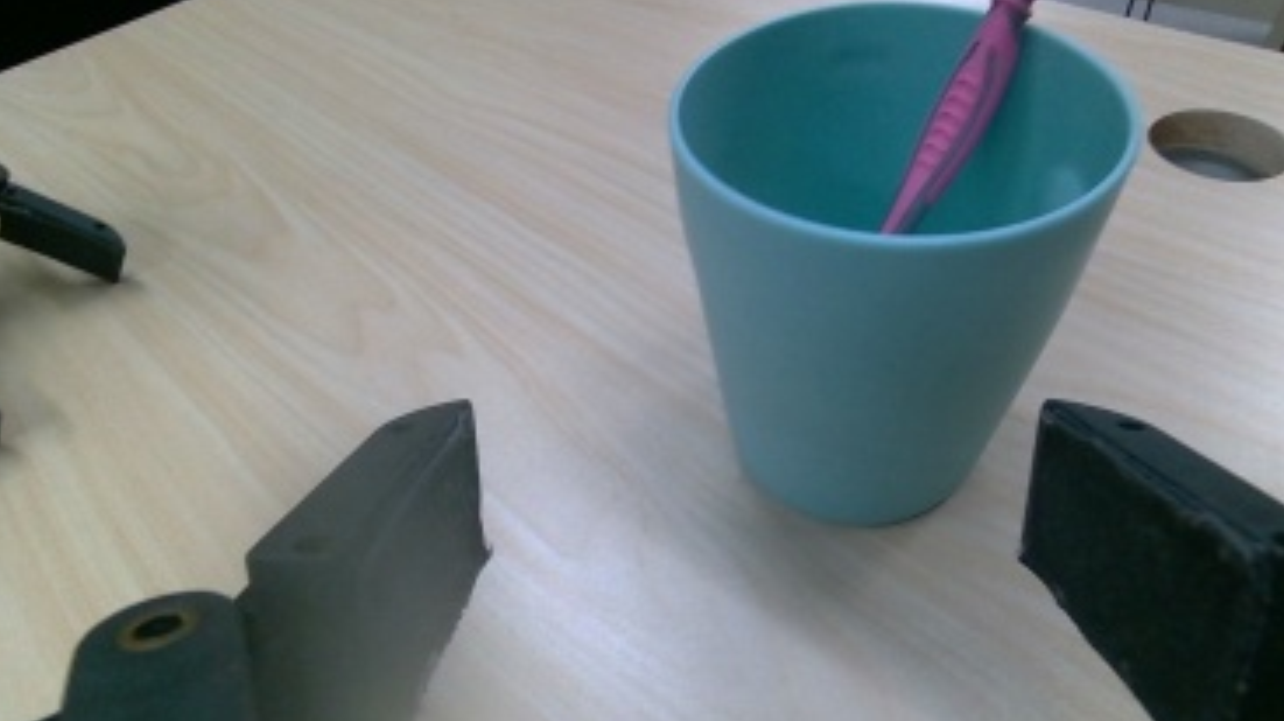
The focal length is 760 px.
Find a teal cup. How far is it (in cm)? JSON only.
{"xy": [879, 330], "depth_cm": 13.2}
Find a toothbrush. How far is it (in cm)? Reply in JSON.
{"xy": [970, 96], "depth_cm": 16.1}
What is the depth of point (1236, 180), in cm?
29.4
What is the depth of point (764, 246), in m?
0.129
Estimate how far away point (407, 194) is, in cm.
31.4
